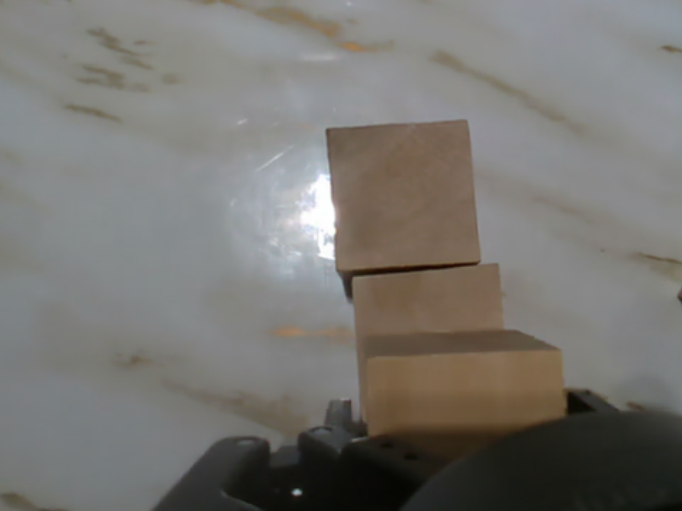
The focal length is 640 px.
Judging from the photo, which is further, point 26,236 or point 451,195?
point 26,236

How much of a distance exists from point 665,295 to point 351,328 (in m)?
0.152

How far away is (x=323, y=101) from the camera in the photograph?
0.322 m

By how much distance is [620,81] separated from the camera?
12.57 inches

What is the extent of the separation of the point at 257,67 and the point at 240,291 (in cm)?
11.3

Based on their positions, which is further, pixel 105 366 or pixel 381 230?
pixel 105 366

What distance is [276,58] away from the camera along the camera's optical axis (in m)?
0.324

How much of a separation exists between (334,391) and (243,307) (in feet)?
0.196

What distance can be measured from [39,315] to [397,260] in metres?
0.182

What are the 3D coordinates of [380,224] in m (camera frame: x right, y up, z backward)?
(0.016, 0.012, -0.255)

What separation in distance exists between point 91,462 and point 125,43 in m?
0.206

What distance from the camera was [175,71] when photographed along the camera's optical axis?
32.5 centimetres

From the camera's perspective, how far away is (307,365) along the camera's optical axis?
0.309 m

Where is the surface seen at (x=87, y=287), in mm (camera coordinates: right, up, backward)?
(-124, -16, -316)

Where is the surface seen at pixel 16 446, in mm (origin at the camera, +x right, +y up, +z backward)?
(-154, -91, -309)

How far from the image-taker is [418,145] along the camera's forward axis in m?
0.258

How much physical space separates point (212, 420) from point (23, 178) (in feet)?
0.499

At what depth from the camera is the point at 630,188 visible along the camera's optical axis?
1.031 feet

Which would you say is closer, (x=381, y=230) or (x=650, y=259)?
(x=381, y=230)

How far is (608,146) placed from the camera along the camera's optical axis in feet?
1.038

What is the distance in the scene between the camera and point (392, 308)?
0.252 m
